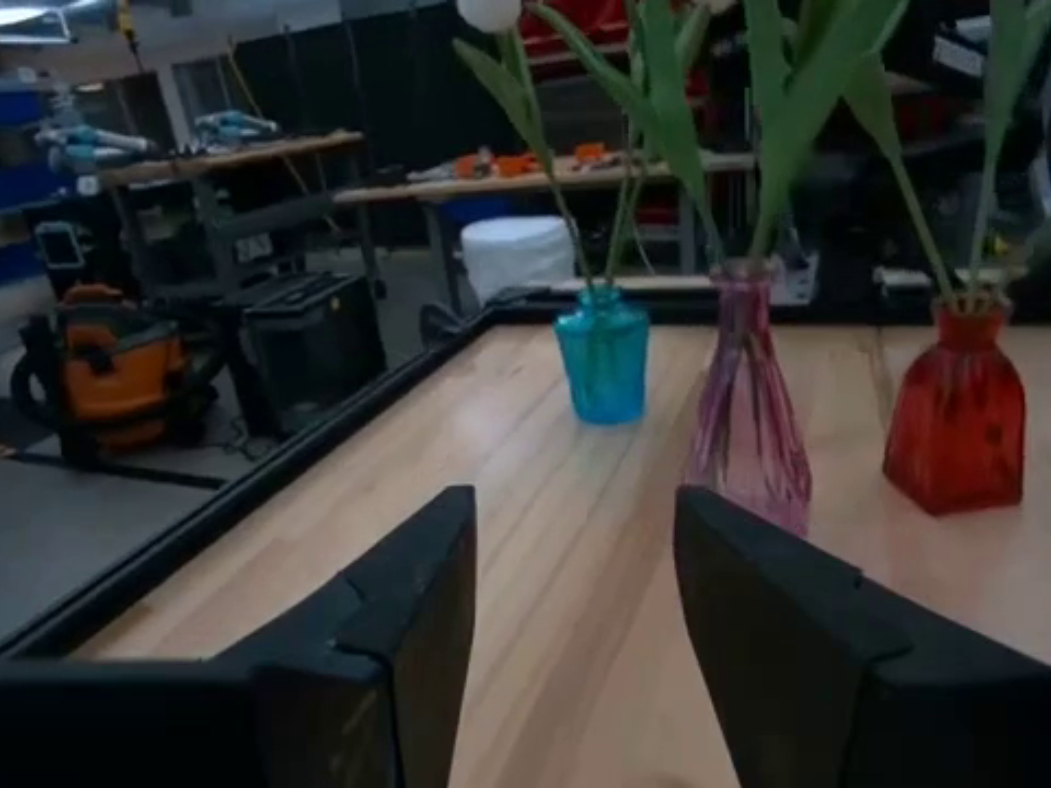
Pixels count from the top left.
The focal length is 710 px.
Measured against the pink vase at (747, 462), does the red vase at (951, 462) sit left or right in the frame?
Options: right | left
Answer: right
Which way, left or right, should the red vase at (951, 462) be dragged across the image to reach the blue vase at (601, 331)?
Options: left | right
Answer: left
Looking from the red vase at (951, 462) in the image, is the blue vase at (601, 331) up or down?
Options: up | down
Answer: up
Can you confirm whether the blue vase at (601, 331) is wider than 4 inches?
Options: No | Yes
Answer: No
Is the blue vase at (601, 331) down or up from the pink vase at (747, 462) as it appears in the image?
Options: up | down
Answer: up
